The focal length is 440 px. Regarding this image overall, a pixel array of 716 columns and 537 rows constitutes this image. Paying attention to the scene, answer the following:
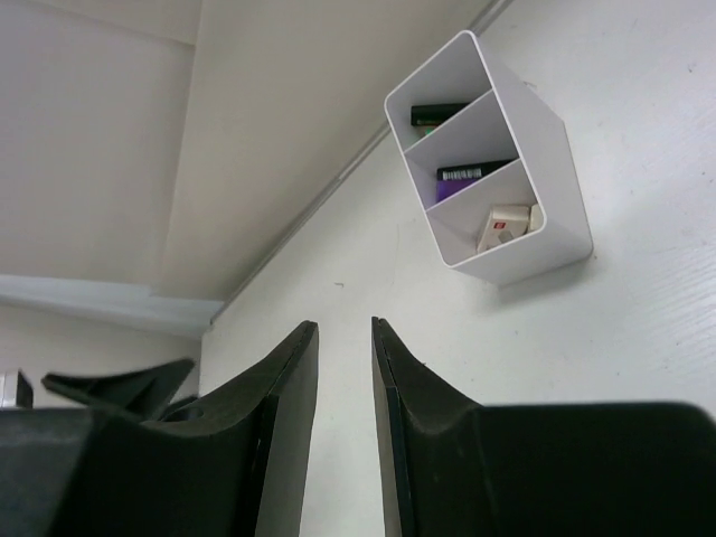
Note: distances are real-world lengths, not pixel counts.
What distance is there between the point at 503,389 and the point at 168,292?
815 mm

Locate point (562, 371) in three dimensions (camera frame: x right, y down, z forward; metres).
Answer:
(0.154, 0.077, 0.336)

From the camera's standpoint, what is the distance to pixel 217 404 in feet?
0.262

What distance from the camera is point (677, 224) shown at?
0.986 feet

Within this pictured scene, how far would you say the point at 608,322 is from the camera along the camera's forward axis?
31.9 cm

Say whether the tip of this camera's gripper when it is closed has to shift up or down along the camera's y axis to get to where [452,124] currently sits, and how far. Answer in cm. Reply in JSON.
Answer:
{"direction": "up", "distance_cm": 13.5}

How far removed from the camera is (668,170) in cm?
31.4

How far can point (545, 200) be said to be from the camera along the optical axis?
11.93 inches

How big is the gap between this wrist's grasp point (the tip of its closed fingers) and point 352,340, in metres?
0.410

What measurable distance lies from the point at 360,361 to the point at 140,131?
0.441m

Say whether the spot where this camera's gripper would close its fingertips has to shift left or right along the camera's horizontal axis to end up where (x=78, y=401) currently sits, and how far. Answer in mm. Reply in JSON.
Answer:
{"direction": "left", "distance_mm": 231}

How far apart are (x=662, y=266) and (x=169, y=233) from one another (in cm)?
74.2

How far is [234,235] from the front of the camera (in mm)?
824

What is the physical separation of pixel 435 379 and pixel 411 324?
0.390 m

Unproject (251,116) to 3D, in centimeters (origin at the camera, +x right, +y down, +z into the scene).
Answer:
(-15.0, -21.3, 60.5)

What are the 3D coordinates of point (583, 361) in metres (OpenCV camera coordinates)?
(0.166, 0.067, 0.326)

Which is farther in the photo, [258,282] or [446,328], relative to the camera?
[258,282]

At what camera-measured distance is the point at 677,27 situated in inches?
13.23

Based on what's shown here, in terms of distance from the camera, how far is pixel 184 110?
0.594 metres

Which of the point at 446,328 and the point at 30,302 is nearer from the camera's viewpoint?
the point at 446,328

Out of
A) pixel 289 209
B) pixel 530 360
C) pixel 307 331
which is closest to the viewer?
pixel 307 331

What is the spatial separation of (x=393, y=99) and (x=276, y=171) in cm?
35.8

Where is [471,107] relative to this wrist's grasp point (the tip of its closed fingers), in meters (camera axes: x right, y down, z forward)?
(0.089, -0.142, 0.181)

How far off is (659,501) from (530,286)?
1.213ft

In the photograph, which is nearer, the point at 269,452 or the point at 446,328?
the point at 269,452

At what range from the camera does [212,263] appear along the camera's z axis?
89.2 centimetres

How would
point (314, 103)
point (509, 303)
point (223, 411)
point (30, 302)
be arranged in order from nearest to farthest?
point (223, 411), point (509, 303), point (314, 103), point (30, 302)
